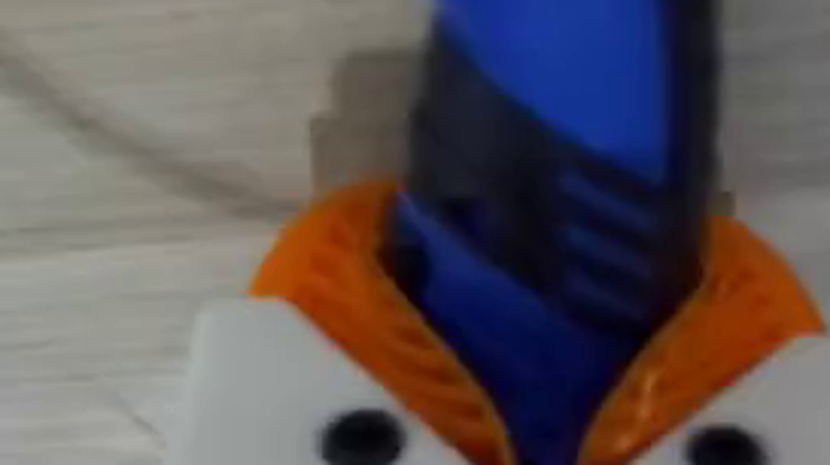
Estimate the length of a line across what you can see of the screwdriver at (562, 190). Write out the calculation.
Physical size ≈ 5.0 cm
Opposite edges: (398, 193), (711, 188)
Size in the image = √((711 - 398)² + (193 - 188)²) = 313 px
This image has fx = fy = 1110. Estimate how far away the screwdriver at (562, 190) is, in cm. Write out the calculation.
Depth = focal length · physical size / size in the image = 1110 · 5.0 / 313 = 17.7 cm
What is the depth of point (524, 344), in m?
0.176
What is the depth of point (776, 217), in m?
0.202
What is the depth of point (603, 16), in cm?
16.7
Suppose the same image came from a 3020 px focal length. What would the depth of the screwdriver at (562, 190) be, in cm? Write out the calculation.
Depth = focal length · physical size / size in the image = 3020 · 5.0 / 313 = 48.2 cm
